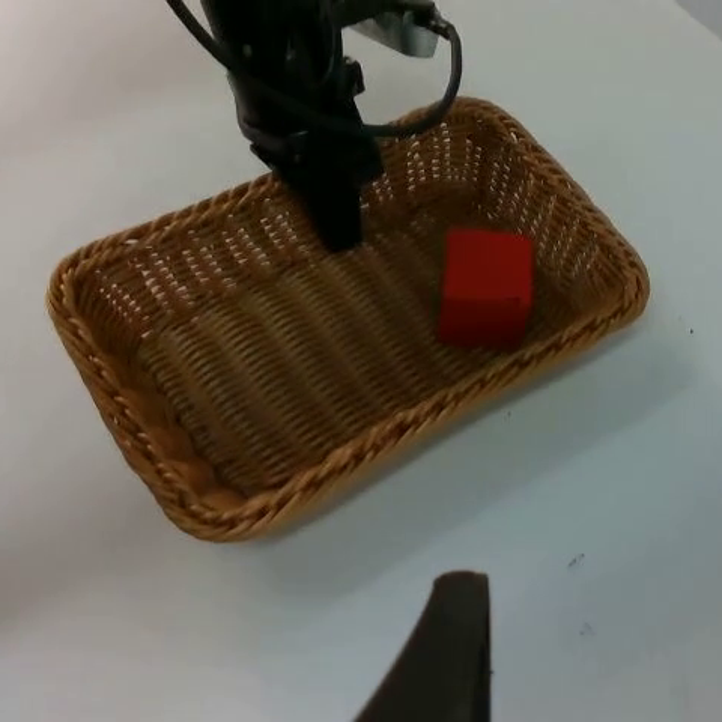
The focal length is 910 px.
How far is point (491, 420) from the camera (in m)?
0.535
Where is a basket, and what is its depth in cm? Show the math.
Position in the image: (257, 364)
Endpoints: (107, 426), (573, 182)
Apparent size = √((573 − 107)² + (426 − 182)²) = 526 px
Physical size ≈ 29.5 cm
Distance = focal length × physical size / apparent size = 910 × 29.5 / 526 = 51.0 cm
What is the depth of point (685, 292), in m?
0.598
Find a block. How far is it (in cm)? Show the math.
Position in the image: (488, 263)
Endpoints: (481, 346), (493, 231)
Apparent size = √((493 − 481)² + (346 − 231)²) = 116 px
Physical size ≈ 6.7 cm
Distance = focal length × physical size / apparent size = 910 × 6.7 / 116 = 52.6 cm
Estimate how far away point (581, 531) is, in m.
0.504
